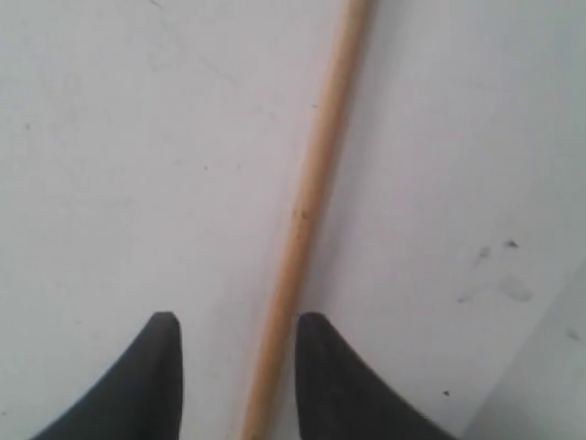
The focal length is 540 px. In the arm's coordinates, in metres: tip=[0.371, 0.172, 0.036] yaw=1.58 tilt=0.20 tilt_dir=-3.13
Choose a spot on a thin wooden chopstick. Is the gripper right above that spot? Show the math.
Thin wooden chopstick: pixel (310, 185)
Spot straight below the gripper: (234, 330)
Offset right in the picture ≈ 0.020 m
Offset up in the picture ≈ 0.042 m
Picture right, in the arm's axes = (cos(yaw), sin(yaw)) = (cos(1.58), sin(1.58)) = (-0.009, 1.000)
Picture up, in the arm's axes = (-sin(yaw), cos(yaw)) = (-1.000, -0.009)
Move = offset right * picture right + offset up * picture up = 0.020 * (-0.009, 1.000) + 0.042 * (-1.000, -0.009) = (-0.042, 0.020) m
New position = tip + move = (0.371, 0.172) + (-0.042, 0.020) = (0.329, 0.192) m
Distance to move = sqrt((-0.042)^2 + 0.020^2) = 0.047 m
Lined up (within 0.02 m)? 0.047 >= 0.02, so no
